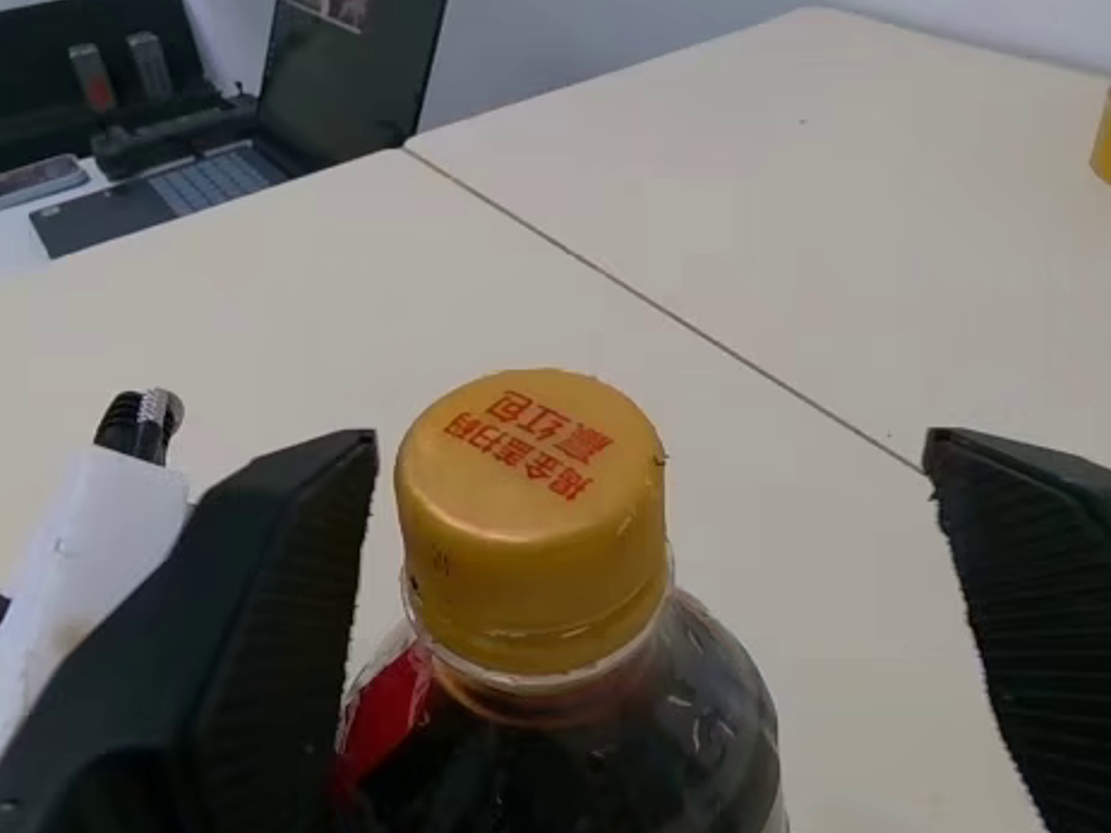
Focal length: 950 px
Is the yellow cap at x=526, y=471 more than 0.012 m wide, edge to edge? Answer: yes
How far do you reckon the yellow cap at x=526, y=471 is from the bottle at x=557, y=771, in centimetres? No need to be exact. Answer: around 4 cm
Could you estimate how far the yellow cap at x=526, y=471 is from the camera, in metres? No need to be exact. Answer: around 0.09 m
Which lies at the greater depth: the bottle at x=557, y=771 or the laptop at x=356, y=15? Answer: the laptop
